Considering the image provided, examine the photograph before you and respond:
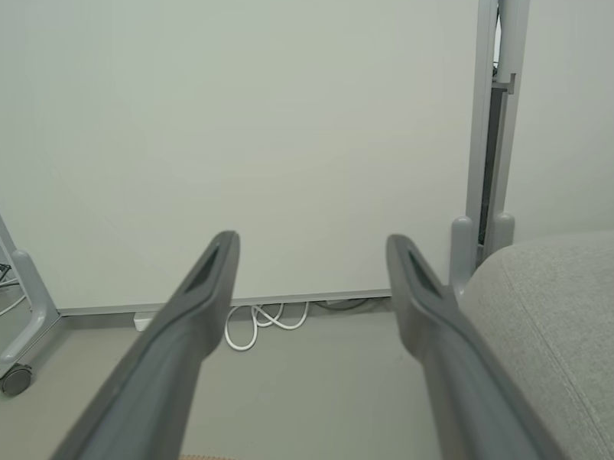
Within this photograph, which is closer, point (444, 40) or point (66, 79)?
point (444, 40)

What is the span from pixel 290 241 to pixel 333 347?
0.242 metres

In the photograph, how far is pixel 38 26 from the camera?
0.619 m

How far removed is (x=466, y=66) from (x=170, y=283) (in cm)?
72.7

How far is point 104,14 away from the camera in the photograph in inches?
23.82

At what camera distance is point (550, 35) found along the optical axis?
0.568 meters

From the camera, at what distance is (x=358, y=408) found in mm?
654

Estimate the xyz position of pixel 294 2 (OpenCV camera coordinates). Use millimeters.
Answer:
(-19, -358, 578)

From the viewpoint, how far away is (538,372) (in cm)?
29.9

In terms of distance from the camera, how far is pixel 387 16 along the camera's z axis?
1.896 ft

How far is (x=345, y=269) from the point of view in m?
0.797

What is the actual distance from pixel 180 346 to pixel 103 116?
73.6cm

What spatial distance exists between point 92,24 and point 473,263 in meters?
0.832

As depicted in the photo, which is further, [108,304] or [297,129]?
[108,304]

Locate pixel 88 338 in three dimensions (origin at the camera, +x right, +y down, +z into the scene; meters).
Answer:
(-0.531, 0.263, 0.914)

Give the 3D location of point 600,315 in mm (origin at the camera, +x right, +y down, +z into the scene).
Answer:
(247, 72, 301)

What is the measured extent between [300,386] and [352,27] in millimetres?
640

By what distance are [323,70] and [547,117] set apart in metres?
0.395

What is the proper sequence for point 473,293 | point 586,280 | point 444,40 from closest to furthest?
point 586,280
point 473,293
point 444,40

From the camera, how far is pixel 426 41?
23.22 inches

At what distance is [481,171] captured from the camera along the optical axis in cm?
68.2

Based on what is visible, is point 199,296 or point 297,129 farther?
point 297,129

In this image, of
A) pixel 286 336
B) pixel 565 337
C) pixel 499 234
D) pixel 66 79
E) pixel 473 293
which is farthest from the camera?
pixel 286 336
